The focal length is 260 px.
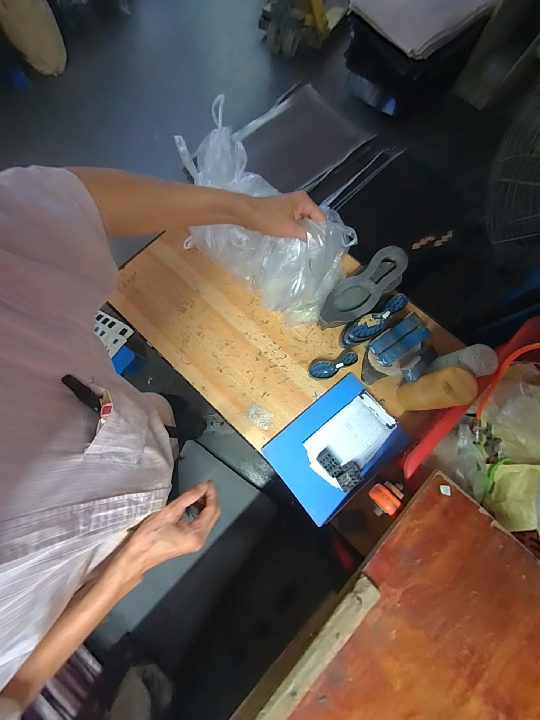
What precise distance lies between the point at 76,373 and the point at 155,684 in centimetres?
152.9

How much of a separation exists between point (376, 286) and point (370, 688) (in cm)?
74.3

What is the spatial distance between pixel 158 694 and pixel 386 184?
100.00 inches

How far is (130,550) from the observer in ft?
1.153

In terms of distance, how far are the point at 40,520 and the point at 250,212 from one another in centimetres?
40.7

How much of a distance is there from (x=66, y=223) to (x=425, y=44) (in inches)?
85.36

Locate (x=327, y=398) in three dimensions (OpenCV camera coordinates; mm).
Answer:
(154, 104, 698)

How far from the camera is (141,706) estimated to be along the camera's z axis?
2.909ft

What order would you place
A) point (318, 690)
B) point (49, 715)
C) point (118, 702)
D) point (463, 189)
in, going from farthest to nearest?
point (463, 189), point (118, 702), point (49, 715), point (318, 690)

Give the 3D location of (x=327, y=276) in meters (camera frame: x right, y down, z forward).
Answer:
(0.160, -0.230, 0.721)

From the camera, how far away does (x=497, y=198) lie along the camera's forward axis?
1.200 metres

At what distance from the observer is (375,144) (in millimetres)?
1425

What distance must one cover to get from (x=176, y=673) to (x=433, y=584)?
1.315 m

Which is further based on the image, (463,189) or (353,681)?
(463,189)

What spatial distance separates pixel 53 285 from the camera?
0.256 metres

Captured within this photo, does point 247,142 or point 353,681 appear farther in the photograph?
point 247,142

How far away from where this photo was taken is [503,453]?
614 millimetres

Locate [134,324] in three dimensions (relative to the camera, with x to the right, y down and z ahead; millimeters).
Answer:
(-392, -103, 753)

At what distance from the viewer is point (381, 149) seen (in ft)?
4.587

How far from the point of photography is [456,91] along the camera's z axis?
1.690 m

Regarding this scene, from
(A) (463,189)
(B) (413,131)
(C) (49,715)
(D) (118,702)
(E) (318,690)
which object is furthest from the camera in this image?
(B) (413,131)

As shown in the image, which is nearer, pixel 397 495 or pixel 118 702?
pixel 397 495

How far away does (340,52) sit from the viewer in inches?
70.03
